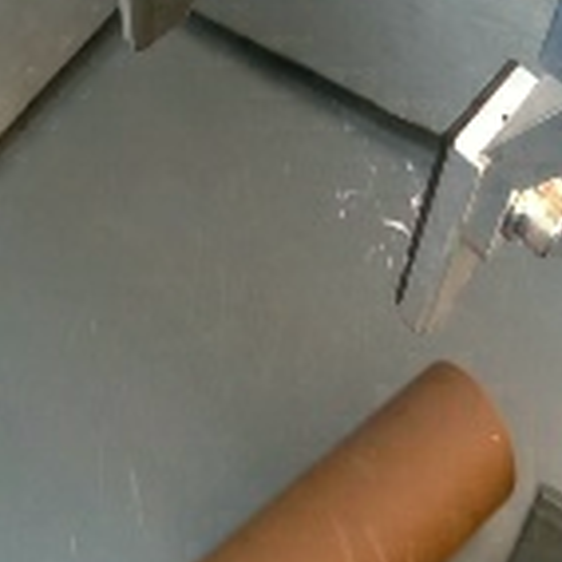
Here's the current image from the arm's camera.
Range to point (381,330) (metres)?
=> 0.253 m
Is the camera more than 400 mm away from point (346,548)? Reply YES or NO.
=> NO
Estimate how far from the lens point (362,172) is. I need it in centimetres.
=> 29.2 cm
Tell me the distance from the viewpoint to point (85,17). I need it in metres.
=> 0.314 m
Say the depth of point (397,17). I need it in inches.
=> 11.6 in
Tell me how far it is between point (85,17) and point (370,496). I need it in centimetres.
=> 23.7 cm
